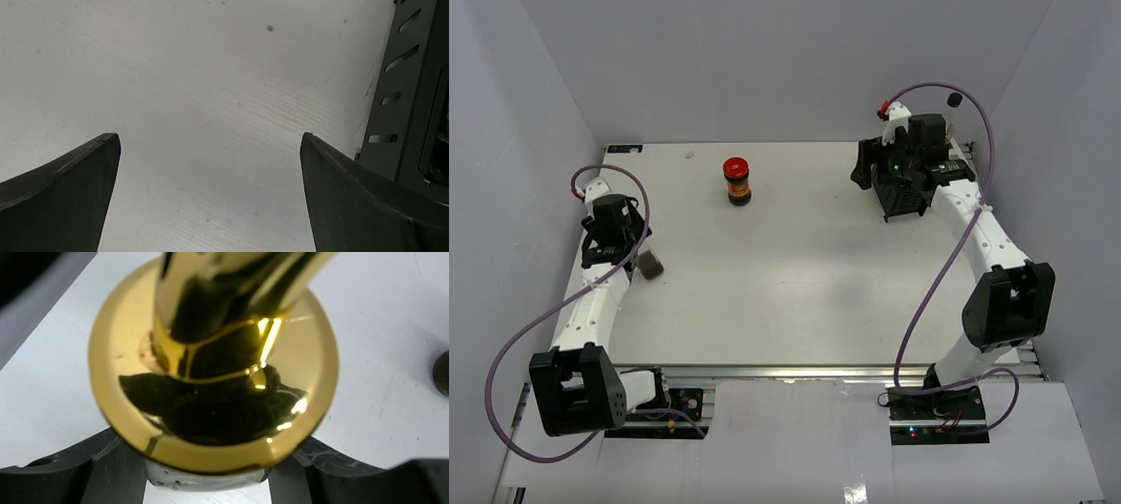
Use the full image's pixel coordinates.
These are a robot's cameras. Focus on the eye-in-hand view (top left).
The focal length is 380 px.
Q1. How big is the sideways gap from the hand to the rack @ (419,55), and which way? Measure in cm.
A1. Right 13.0 centimeters.

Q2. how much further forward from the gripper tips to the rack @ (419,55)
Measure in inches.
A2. 3.7 inches.

